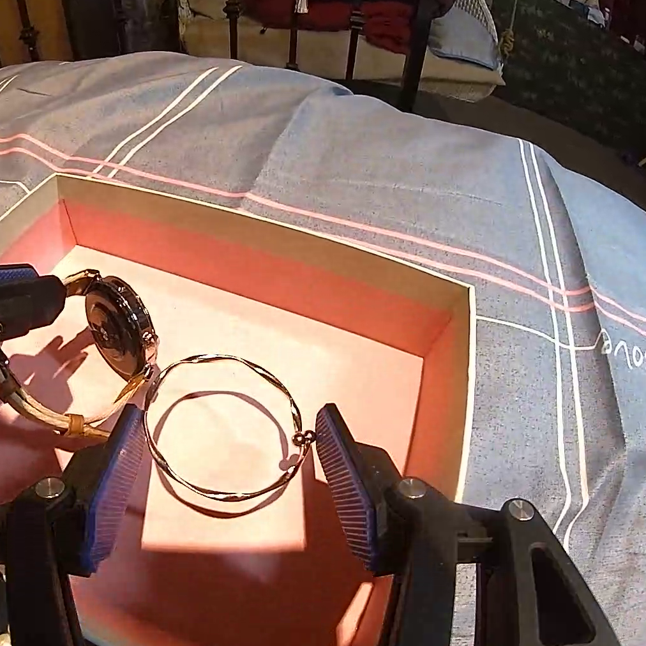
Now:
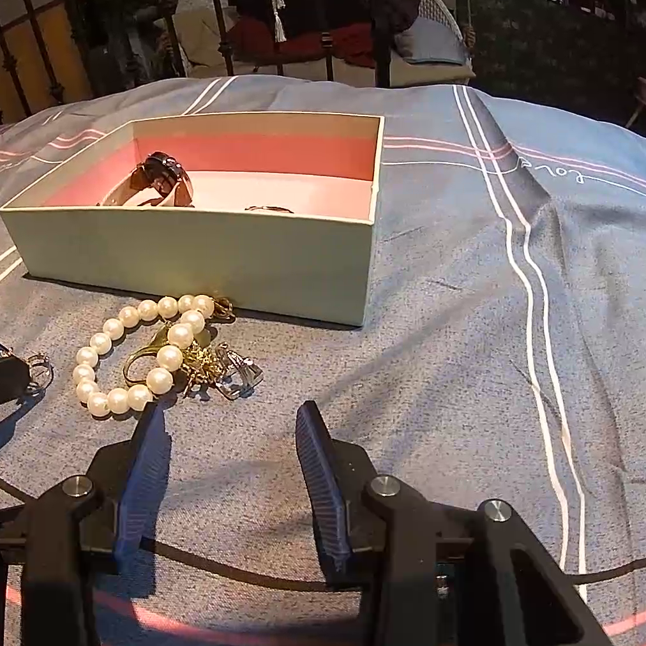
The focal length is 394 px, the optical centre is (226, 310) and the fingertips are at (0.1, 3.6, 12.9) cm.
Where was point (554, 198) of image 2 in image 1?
[627, 441]
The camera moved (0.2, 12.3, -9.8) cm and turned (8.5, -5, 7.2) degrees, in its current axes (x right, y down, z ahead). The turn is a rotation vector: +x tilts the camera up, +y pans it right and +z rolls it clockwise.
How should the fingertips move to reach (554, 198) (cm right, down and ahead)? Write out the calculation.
Same point in image 1: (627, 441)
Lens distortion: too large to triangulate
Depth ≈ 17.5 cm
Right of the camera ≈ 20.5 cm
Down from the camera ≈ -7.1 cm
Offset = (right, down, depth) - fingertips = (20.5, -7.1, 17.5) - (0.1, 3.6, 12.9) = (20.4, -10.7, 4.6) cm
Between the fingers? no
